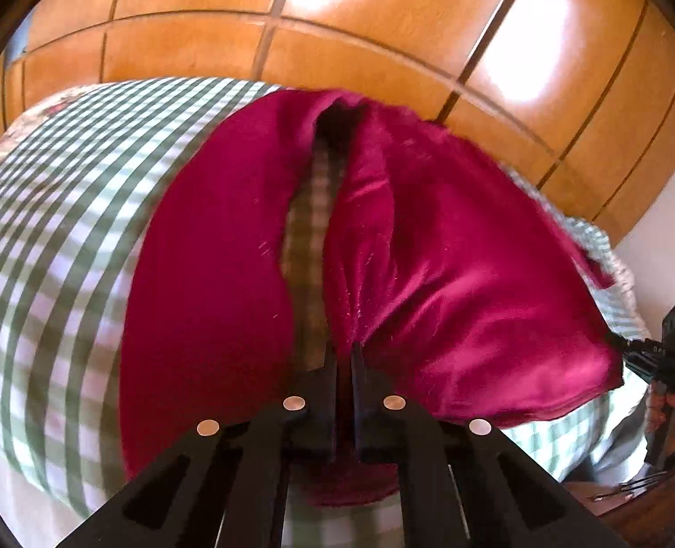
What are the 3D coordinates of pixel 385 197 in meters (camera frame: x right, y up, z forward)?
(0.033, 0.053, 0.183)

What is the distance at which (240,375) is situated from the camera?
108mm

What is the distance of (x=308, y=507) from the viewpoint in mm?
88

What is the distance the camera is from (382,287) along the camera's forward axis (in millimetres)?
144

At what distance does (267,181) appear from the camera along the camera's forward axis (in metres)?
0.185

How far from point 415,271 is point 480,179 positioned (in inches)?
6.01

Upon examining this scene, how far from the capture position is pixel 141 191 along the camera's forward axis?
0.163m

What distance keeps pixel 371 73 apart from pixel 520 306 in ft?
1.713

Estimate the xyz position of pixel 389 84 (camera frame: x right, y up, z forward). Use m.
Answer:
(0.106, 0.394, 0.469)

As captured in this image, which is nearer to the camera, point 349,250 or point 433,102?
point 349,250

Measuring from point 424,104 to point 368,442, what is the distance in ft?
2.059

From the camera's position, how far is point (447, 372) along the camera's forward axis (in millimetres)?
132

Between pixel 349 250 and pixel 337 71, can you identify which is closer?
pixel 349 250

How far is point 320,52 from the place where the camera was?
1.351 feet

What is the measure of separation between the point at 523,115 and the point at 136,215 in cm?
76.9

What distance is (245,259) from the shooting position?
141 millimetres

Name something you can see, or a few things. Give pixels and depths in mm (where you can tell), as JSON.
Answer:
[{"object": "crimson fleece garment", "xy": [209, 296], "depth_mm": 122}, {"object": "checked bed", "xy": [61, 233]}]

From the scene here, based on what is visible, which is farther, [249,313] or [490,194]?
[490,194]
